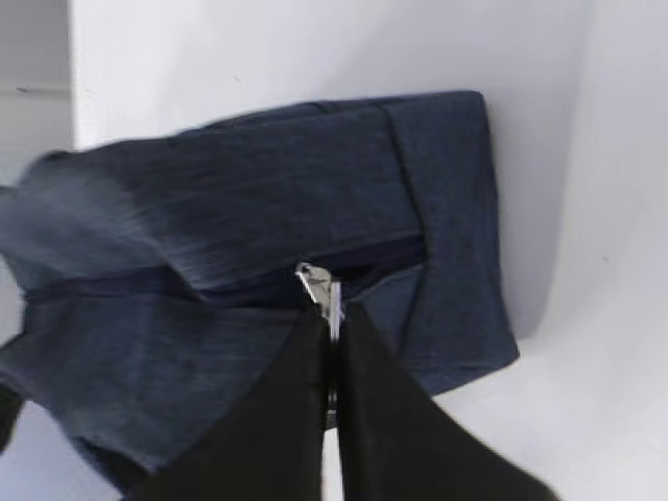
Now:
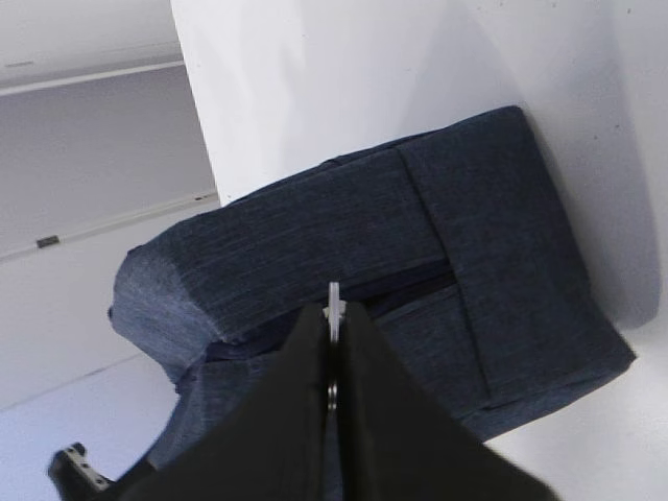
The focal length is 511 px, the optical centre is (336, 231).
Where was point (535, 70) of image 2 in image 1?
[500, 65]
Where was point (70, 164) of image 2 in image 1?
out of view
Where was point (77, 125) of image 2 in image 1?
out of view
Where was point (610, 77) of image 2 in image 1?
[569, 93]
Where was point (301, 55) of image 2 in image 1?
out of view
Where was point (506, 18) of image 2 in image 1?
[488, 4]
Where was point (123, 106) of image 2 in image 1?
out of view
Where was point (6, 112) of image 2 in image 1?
out of view
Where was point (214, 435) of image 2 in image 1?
on the gripper
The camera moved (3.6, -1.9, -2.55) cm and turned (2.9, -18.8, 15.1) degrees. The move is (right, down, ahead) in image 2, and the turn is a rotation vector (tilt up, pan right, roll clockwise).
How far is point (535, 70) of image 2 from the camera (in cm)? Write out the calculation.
Same point in image 1: (500, 65)
Lens distortion: small
Corrected for the turn = (500, 65) rotated by (-2.9, 18.8, -15.1) degrees = (650, 2)
Shift in x = 650 - 535 = 115 px
Pixels from centre = 650 - 336 = 314 px
Depth = (focal length · move right - pixels from centre · move ahead) / shift = (511 · 3.6 - 314 · (-2.55)) / 115 = (1839.6 - (-800.7)) / 115 = 2640.3 / 115 = 23.0 cm
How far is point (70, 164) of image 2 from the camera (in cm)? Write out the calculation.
Same point in image 1: out of view, so can't triangulate
Depth ≈ 114.3 cm
